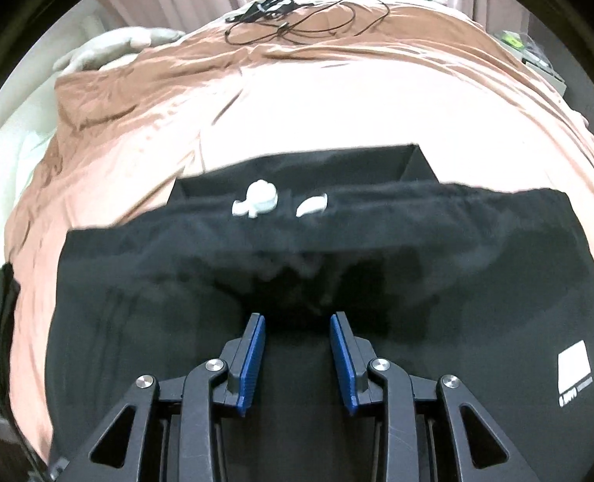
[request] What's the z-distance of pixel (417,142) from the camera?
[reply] around 176 mm
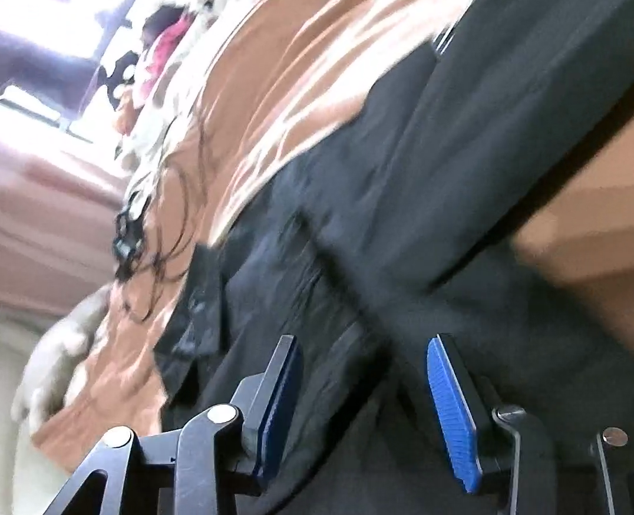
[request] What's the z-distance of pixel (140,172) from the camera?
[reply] around 1047 mm
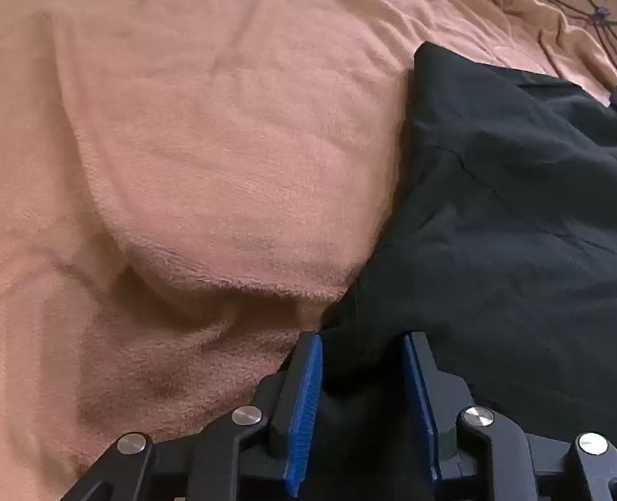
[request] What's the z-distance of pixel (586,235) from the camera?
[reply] around 161 mm
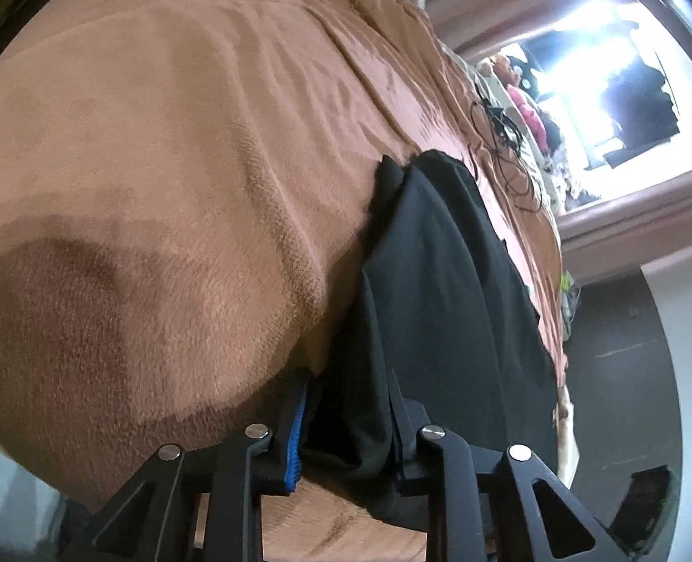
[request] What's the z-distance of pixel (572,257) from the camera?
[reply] around 1538 mm
